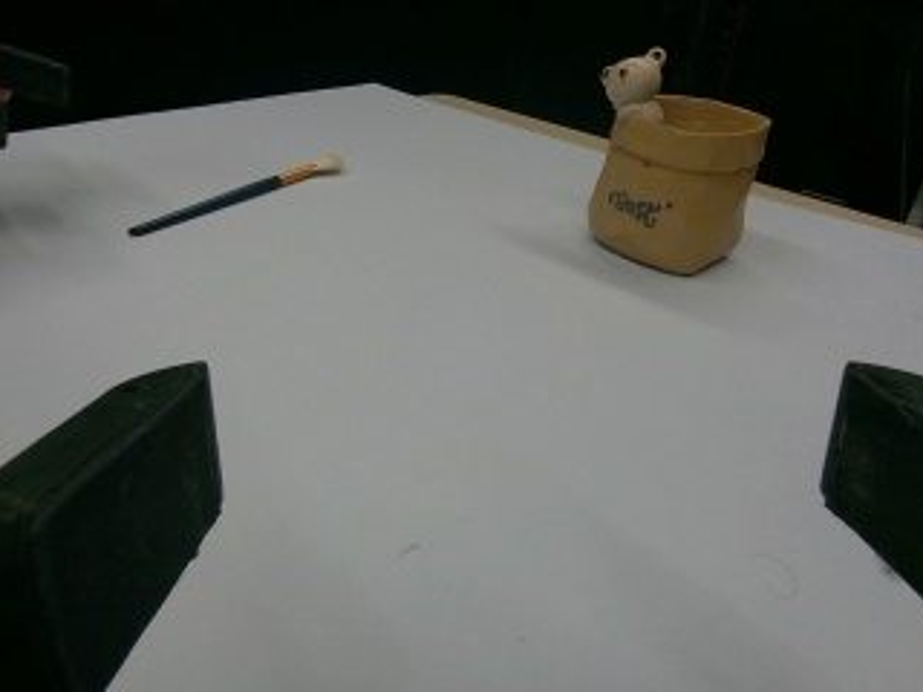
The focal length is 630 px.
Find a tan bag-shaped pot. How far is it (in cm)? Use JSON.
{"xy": [667, 200], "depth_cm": 31.8}
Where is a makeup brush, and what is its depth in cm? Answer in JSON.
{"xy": [330, 165], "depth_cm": 45.2}
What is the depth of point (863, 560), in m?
0.187
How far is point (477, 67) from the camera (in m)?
1.684
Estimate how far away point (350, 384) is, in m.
0.251
